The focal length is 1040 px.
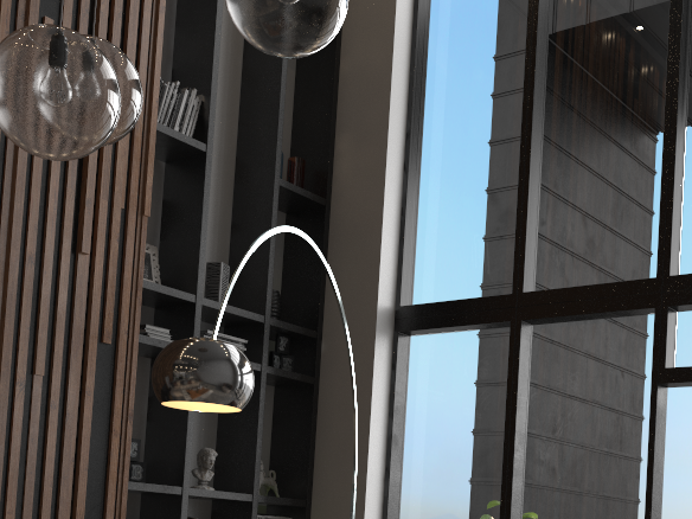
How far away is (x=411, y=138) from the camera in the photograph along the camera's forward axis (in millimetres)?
6570

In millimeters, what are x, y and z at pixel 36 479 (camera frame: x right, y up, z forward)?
(-1378, -969, 4645)

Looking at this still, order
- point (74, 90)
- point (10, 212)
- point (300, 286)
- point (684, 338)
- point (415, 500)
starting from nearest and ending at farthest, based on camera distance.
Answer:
point (74, 90)
point (10, 212)
point (684, 338)
point (415, 500)
point (300, 286)

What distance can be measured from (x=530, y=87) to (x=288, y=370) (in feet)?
6.96

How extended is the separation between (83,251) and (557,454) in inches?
102

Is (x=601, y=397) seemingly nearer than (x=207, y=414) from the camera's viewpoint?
Yes

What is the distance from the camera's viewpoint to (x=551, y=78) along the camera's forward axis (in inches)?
241

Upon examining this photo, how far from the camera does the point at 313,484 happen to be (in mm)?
6171

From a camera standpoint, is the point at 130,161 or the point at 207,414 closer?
the point at 130,161

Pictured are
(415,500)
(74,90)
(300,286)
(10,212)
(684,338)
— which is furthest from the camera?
(300,286)

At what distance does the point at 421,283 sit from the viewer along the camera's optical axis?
6.36 m

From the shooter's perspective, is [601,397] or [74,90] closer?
[74,90]

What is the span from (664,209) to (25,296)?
10.1 ft

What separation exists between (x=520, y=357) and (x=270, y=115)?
2060mm

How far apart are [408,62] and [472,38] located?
41 cm

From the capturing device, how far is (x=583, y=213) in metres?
5.74

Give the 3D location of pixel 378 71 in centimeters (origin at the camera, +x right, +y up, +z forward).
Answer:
(21, 109, 663)

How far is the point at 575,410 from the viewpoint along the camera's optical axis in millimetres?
5443

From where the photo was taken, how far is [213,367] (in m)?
3.21

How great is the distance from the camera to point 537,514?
5420 mm

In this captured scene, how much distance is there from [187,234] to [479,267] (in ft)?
5.39

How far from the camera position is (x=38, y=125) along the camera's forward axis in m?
2.02

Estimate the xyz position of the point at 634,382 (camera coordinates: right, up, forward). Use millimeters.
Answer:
(1486, -609, 5265)
